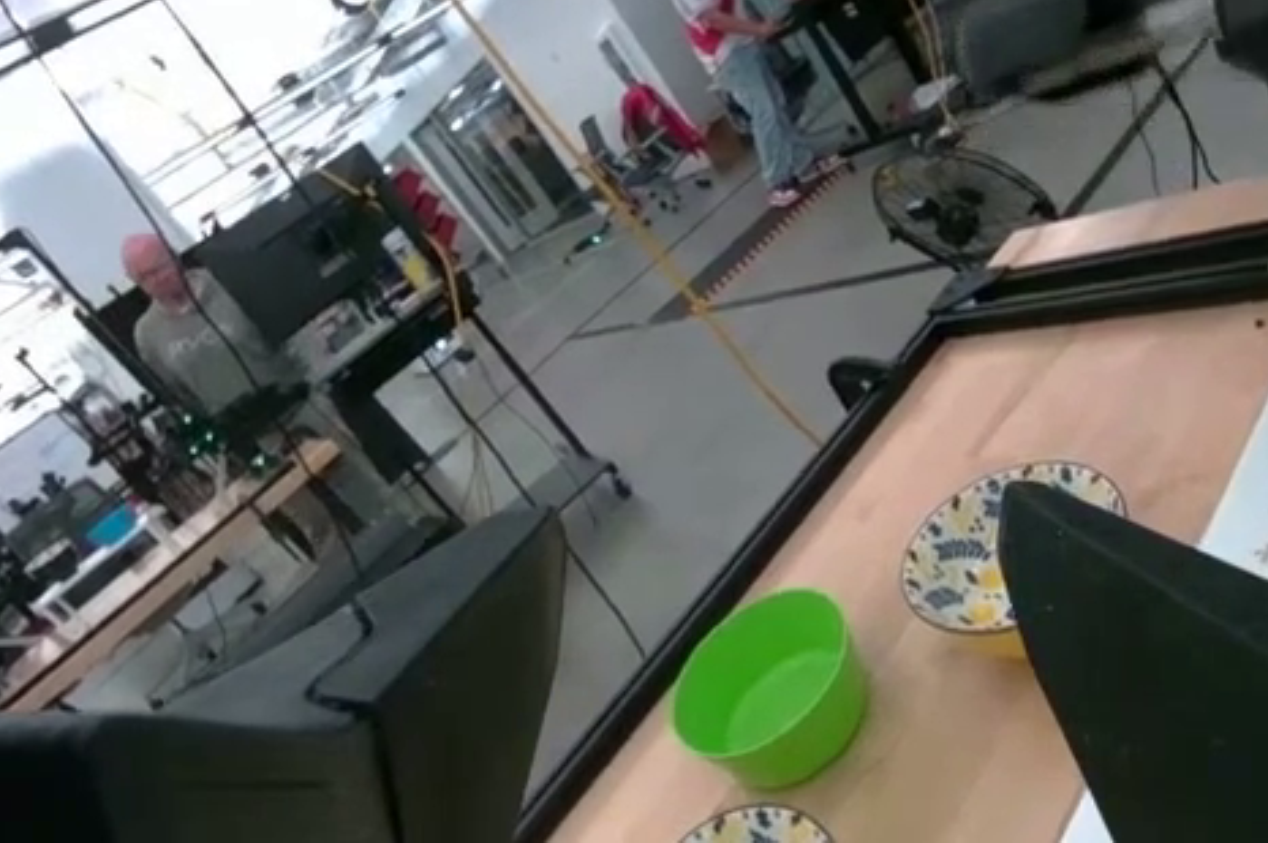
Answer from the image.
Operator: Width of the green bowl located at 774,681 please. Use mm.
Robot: Around 116 mm, I'd say.
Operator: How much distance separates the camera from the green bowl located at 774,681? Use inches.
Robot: It's about 22.0 in away.
